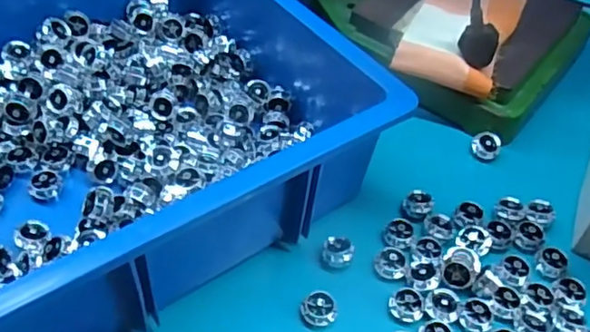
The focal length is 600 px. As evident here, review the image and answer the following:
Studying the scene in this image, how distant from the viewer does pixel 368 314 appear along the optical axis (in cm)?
42.8

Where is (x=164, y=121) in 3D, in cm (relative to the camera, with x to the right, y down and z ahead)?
(-11.3, -3.9, 52.0)

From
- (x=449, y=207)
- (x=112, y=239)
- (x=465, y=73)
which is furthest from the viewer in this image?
(x=465, y=73)

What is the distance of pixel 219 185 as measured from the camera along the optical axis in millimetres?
365

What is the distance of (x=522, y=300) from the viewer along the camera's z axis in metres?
0.440

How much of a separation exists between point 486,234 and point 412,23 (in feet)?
0.721

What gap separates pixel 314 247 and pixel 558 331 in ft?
0.606

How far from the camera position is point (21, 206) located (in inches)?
18.39

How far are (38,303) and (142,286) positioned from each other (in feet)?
0.199

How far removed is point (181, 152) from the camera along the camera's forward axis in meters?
0.478

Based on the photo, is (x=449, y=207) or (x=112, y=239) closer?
(x=112, y=239)

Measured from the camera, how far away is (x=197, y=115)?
53.4 centimetres

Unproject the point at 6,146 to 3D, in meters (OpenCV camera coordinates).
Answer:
(-0.237, -0.016, 0.490)

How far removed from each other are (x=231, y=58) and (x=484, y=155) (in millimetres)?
251

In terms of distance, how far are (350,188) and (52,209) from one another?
24.1 cm

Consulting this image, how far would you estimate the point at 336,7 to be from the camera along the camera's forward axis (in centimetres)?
64.4

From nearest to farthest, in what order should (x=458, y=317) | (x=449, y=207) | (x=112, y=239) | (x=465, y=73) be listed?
(x=112, y=239), (x=458, y=317), (x=449, y=207), (x=465, y=73)

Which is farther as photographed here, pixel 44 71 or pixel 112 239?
pixel 44 71

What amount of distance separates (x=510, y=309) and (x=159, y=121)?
0.319 m

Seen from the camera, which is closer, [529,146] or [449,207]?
[449,207]

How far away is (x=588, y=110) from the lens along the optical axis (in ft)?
2.023

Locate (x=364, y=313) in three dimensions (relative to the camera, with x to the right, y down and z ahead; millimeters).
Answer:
(50, 106, 428)

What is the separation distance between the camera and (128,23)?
0.571m
